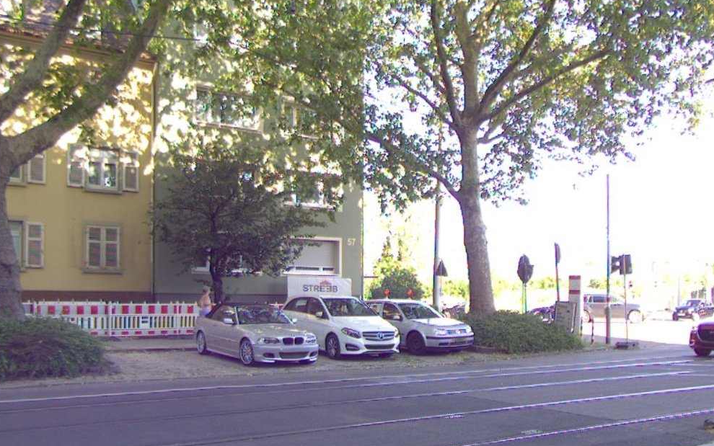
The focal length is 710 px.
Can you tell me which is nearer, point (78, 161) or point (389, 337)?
point (389, 337)

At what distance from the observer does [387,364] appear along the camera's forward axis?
1515cm

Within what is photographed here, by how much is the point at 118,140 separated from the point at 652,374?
21.4m

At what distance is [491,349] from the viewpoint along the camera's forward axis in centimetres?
1918

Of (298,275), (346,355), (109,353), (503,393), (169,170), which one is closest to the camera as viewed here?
(503,393)

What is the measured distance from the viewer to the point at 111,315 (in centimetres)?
2053

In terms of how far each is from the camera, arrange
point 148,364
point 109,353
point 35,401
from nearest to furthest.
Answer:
1. point 35,401
2. point 148,364
3. point 109,353

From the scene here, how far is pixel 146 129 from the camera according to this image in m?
28.1

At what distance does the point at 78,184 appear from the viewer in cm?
2638

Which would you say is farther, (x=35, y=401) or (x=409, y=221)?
(x=409, y=221)

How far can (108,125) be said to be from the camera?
27.2 m

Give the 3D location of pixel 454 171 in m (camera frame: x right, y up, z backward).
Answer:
(3.10, 1.55, -23.24)

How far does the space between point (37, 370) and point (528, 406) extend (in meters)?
8.96

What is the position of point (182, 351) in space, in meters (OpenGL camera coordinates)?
(-4.27, -3.04, -17.06)

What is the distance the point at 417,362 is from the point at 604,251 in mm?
11493

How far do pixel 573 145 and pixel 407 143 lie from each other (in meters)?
8.66

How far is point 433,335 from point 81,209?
587 inches

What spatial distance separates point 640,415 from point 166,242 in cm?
2223

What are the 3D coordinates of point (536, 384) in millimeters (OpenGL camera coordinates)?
(2800, -2423, -11015)

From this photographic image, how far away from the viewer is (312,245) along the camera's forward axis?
105ft

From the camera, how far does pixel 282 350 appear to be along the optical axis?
15.6 metres

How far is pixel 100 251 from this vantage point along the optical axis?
26.6 meters

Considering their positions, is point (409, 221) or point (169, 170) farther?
point (409, 221)
